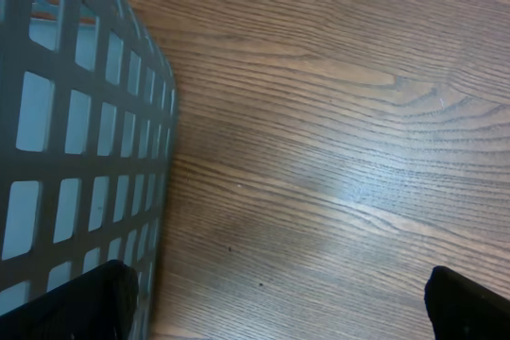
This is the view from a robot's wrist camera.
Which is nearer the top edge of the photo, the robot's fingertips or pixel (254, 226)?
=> pixel (254, 226)
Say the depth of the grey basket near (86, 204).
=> around 14.7 cm
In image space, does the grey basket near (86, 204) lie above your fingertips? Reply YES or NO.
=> YES
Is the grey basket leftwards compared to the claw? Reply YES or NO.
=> YES
